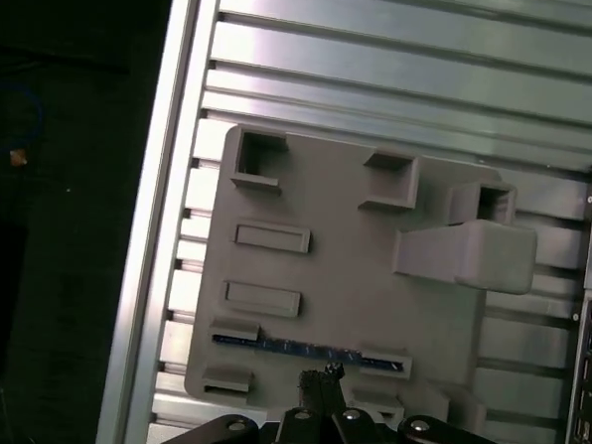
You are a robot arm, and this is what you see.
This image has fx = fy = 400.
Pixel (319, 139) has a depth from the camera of 12.0 inches.
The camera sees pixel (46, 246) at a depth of 43.1 inches.
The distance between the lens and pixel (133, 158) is 43.8 inches.
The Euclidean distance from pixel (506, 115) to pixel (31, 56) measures 49.2 inches.
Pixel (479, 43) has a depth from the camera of 12.5 inches.
